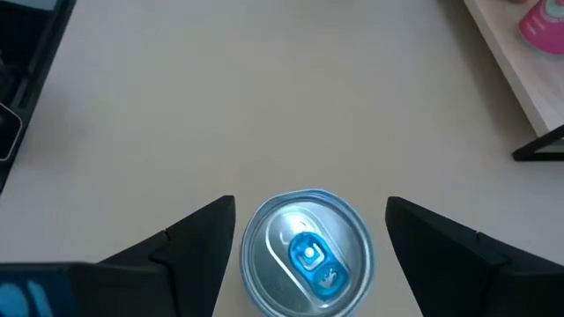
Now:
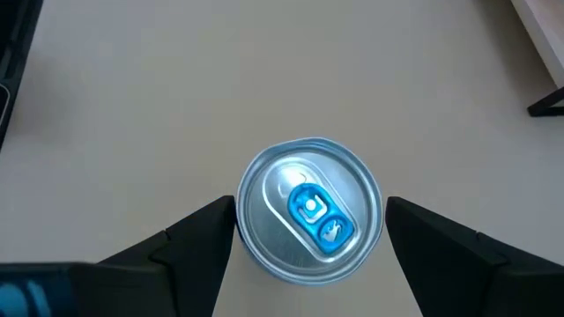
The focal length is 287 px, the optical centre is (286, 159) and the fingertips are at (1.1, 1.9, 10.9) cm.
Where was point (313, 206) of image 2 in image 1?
[312, 254]
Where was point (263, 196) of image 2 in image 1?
[266, 242]
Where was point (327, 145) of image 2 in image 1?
[329, 196]
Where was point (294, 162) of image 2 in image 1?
[296, 210]
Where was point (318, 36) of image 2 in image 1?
[318, 77]
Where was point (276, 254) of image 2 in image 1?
[275, 298]
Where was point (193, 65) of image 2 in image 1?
[199, 101]
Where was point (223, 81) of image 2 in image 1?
[227, 117]
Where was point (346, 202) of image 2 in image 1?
[342, 251]
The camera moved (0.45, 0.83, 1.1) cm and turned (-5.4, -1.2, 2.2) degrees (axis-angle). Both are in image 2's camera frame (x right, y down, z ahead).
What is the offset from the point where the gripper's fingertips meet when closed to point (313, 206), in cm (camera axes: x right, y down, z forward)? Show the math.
Match in image 1: (312, 254)
Lens distortion: small
Without the rotation = (312, 254) rotated by (5.4, 1.2, -2.2) degrees = (320, 224)
Shift in y = 224 − 206 = 18 px
Pixels from centre = 224 − 159 = 65 px
Depth = (focal length × move down − pixels from centre × move ahead) / shift = (287 × 0.83 − 65 × 1.1) / 18 = (238.21 − 71.5) / 18 = 166.71 / 18 = 9.3 cm
Right of the camera = (x − centre x) × depth / focal length = (313 − 286) × 9.3 / 287 = 0.9 cm
Down from the camera = (y − centre y) × depth / focal length = (206 − 159) × 9.3 / 287 = 1.5 cm
From the fingertips = (right, down, depth) − fingertips = (0.9, 1.5, 9.3) − (1.1, 1.9, 10.9) = (-0.2, -0.4, -1.6) cm
Between the fingers? yes
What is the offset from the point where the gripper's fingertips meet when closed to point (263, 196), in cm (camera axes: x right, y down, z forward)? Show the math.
Match in image 1: (266, 242)
Lens distortion: small
Without the rotation = (266, 242) rotated by (5.4, 1.2, -2.2) degrees = (275, 214)
Shift in y = 214 − 196 = 18 px
Pixels from centre = 214 − 159 = 55 px
Depth = (focal length × move down − pixels from centre × move ahead) / shift = (287 × 0.83 − 55 × 1.1) / 18 = (238.21 − 60.5) / 18 = 177.71 / 18 = 9.9 cm
Right of the camera = (x − centre x) × depth / focal length = (263 − 286) × 9.9 / 287 = -0.8 cm
Down from the camera = (y − centre y) × depth / focal length = (196 − 159) × 9.9 / 287 = 1.3 cm
From the fingertips = (right, down, depth) − fingertips = (-0.8, 1.3, 9.9) − (1.1, 1.9, 10.9) = (-1.9, -0.6, -1.0) cm
Between the fingers? yes
